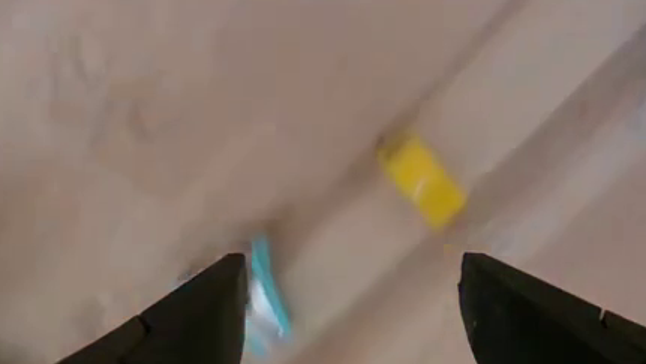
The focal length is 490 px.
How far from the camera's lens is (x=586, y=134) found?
0.212m

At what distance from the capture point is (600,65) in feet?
0.666

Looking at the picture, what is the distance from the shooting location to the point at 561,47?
0.199 metres

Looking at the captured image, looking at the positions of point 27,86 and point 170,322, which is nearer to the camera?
point 170,322

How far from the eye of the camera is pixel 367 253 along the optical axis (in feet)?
0.728

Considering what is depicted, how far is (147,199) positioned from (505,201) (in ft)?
0.516

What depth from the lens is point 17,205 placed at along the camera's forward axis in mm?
204

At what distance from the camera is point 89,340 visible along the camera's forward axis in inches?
8.90

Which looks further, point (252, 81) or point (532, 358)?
point (252, 81)

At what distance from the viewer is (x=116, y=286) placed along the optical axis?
0.218 metres

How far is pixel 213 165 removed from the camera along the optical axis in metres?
0.205

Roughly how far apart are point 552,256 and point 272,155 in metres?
0.138

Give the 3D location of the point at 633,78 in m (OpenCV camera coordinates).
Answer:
(0.128, -0.043, 0.205)

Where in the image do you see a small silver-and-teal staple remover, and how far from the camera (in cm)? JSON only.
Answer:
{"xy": [260, 294], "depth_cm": 21.2}

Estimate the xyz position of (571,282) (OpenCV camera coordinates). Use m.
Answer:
(0.117, 0.048, 0.233)

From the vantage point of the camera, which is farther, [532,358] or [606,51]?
[606,51]

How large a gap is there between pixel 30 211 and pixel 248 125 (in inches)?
4.05

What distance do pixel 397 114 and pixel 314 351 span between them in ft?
0.395
